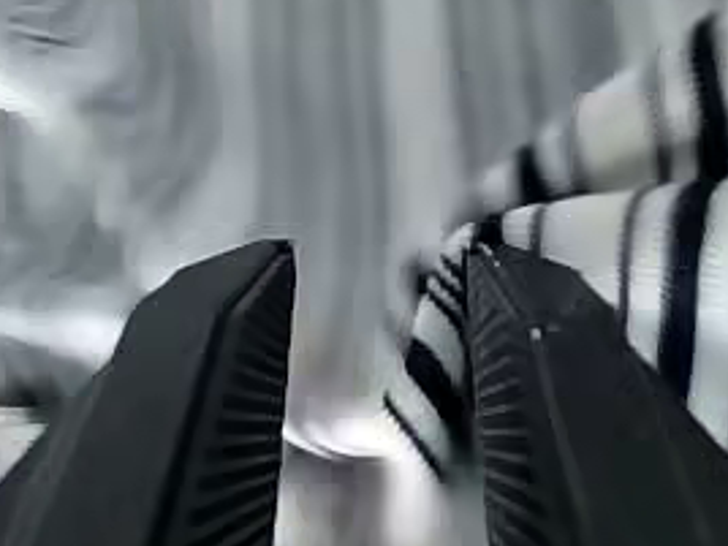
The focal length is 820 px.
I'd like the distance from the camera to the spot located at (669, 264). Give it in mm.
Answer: 92 millimetres.
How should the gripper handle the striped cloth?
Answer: Pinch a fold gently between the two fingers and lift slowly so it doesn't slip or snag.
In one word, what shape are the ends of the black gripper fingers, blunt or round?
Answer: Blunt
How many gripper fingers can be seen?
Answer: Two fingers
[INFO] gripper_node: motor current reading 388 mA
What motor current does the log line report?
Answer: 388 mA
